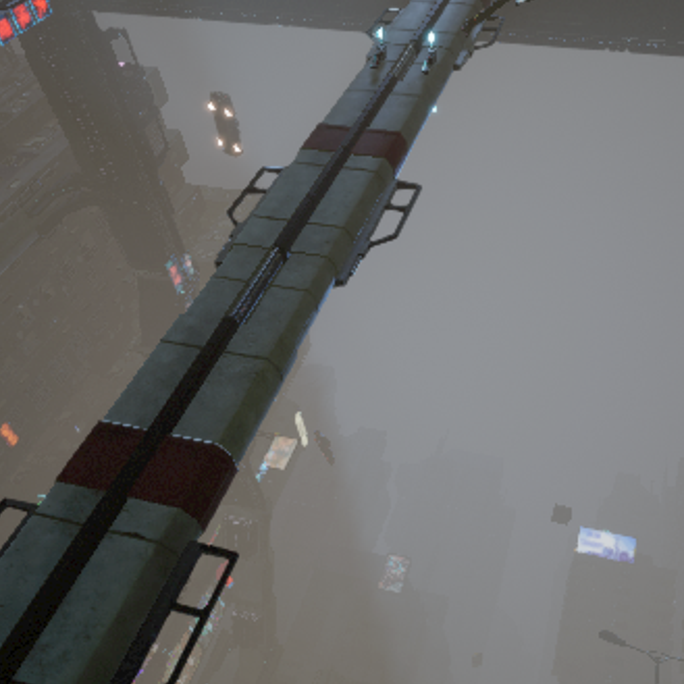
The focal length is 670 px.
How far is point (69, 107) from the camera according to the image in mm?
47827

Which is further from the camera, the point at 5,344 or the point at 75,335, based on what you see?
the point at 75,335

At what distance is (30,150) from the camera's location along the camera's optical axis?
6080 centimetres

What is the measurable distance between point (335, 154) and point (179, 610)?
394 inches

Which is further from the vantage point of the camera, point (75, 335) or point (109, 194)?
point (75, 335)

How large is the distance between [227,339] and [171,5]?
35336mm

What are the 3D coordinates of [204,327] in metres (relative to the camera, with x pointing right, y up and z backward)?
(-2.18, 0.12, -11.70)

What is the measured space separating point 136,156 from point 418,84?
121ft

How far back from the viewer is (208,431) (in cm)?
1000

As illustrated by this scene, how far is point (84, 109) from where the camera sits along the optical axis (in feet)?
157

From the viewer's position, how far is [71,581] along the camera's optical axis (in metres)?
8.54

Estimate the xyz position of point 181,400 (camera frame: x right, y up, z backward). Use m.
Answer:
(-2.32, -0.98, -10.44)

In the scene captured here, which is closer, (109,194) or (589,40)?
(589,40)

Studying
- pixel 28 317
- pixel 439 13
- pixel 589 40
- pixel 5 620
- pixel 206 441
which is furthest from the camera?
pixel 28 317

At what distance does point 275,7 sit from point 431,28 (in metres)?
21.7

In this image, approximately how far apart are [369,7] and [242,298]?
29.7m

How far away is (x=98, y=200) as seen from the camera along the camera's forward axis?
5284 cm

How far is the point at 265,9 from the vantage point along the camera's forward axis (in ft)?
129

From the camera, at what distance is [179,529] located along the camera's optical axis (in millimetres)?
8979

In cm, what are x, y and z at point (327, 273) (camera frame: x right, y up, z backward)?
(-16, 113, -1264)

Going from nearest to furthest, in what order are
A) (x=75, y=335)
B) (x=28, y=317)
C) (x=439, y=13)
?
(x=439, y=13) < (x=28, y=317) < (x=75, y=335)

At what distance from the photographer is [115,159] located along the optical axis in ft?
166

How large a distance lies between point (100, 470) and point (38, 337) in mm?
56225
